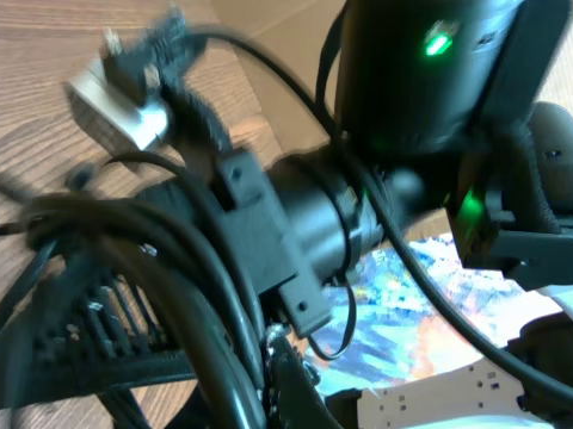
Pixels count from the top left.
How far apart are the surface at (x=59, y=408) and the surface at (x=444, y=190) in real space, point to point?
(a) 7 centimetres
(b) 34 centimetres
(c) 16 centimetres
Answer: b
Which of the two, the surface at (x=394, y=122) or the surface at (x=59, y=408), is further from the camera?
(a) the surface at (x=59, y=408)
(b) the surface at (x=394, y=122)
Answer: a
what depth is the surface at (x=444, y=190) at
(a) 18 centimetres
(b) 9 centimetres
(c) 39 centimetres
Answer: a
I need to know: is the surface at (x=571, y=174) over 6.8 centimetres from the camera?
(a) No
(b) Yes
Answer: b
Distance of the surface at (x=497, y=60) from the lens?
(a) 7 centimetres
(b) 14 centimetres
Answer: b
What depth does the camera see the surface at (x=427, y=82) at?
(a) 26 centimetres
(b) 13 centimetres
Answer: b
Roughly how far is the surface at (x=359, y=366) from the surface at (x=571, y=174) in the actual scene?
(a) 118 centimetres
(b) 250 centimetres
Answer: a
